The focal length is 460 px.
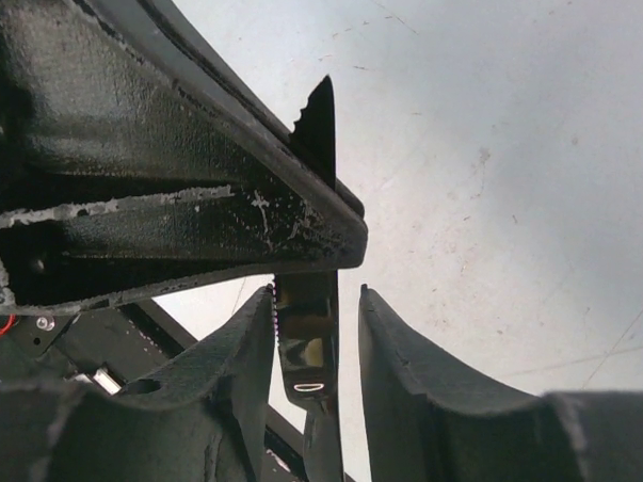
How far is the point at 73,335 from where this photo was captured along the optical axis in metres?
0.393

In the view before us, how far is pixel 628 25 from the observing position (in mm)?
362

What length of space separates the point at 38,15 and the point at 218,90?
1.24 inches

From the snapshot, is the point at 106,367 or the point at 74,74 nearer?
the point at 74,74

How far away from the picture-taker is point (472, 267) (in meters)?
0.366

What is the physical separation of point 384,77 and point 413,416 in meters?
0.354

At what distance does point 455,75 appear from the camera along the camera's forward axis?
0.372 m

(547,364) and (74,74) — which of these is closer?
(74,74)

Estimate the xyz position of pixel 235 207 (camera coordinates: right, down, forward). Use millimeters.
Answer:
(-19, -8, 103)

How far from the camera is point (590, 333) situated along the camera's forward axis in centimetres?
35.6

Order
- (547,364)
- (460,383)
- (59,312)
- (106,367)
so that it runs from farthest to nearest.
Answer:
(106,367), (547,364), (59,312), (460,383)

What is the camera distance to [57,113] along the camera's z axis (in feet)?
0.284

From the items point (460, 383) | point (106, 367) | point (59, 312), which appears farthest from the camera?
point (106, 367)

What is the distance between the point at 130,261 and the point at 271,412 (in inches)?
11.94

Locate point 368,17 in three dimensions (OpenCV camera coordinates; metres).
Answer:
(0.039, -0.184, 0.380)

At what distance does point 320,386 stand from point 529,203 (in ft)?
0.914

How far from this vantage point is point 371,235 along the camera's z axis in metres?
0.374

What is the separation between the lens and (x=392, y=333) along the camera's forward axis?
0.340ft

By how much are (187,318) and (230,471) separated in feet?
1.080

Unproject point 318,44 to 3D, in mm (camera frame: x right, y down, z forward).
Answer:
(-3, -164, 383)

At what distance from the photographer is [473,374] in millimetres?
83

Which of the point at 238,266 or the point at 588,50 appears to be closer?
the point at 238,266

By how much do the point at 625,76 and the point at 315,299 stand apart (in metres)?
0.361
